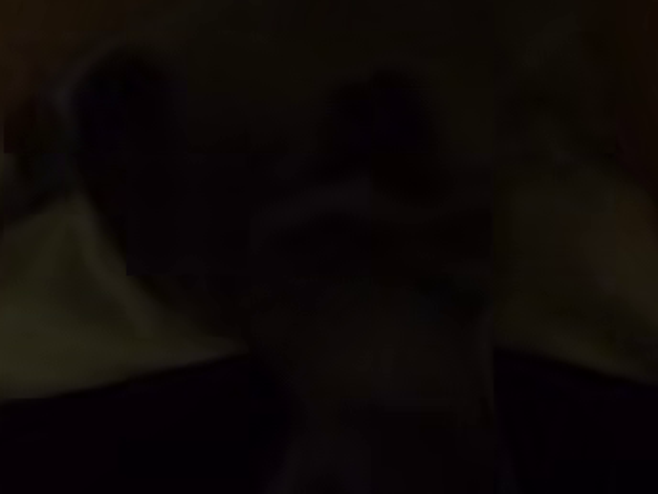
Comparing the spot at pixel (435, 188) with the spot at pixel (6, 87), the object at greater depth is the spot at pixel (6, 87).
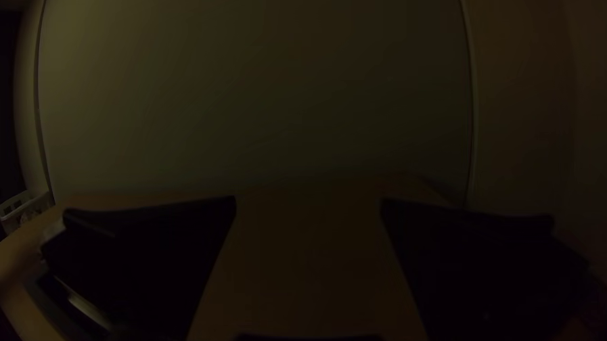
Comparing the spot at pixel (323, 281) with the spot at pixel (421, 141), the object at greater depth is the spot at pixel (421, 141).
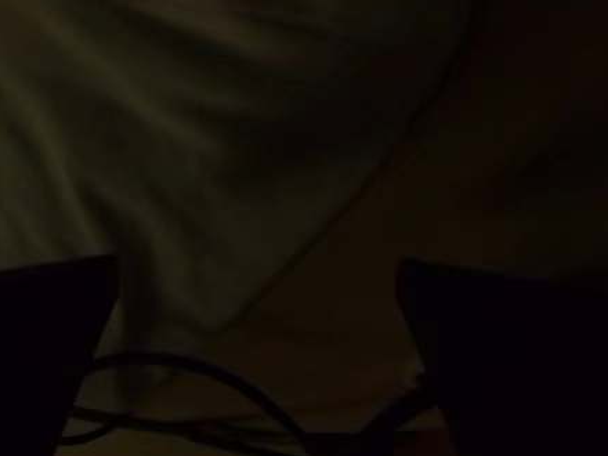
Comparing the spot at pixel (543, 58) with the spot at pixel (266, 448), the object at greater depth is the spot at pixel (266, 448).
